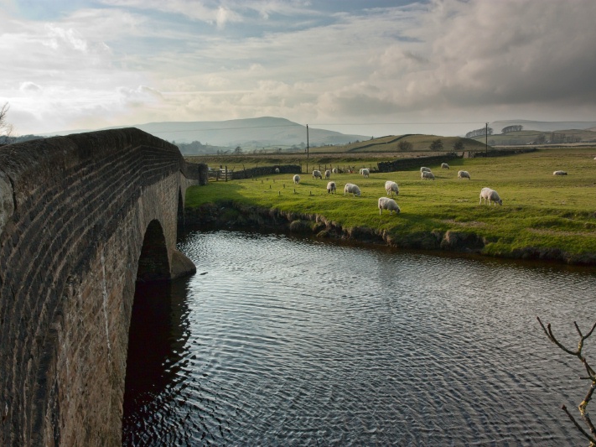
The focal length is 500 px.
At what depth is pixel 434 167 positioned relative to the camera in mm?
60793

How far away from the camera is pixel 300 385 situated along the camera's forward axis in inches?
474

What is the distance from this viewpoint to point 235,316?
16713 mm

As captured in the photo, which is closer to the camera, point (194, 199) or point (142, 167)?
point (142, 167)

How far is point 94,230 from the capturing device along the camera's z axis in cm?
677

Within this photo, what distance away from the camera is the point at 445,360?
43.7 ft

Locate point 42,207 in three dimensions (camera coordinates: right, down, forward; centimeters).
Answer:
(-248, -15, 479)

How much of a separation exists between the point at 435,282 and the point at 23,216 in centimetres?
1862

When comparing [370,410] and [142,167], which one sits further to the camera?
[142,167]

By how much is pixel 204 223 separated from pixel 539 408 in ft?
97.5

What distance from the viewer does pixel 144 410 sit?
11226mm

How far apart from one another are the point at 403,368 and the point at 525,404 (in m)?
2.94

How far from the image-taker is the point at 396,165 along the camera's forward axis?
60.1 metres

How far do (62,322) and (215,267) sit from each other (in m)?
19.0

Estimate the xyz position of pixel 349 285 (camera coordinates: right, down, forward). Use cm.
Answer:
(214, 255, 2035)

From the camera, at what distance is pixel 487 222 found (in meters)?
28.4

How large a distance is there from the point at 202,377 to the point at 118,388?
15.3 ft

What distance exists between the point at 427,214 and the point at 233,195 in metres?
17.4

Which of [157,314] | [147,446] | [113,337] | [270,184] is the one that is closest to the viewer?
[113,337]

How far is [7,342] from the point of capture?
345 cm

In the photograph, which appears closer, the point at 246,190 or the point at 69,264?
the point at 69,264

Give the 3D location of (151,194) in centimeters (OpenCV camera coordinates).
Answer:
(-430, -86, 1449)

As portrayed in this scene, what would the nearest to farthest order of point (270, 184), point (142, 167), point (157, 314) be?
point (142, 167)
point (157, 314)
point (270, 184)
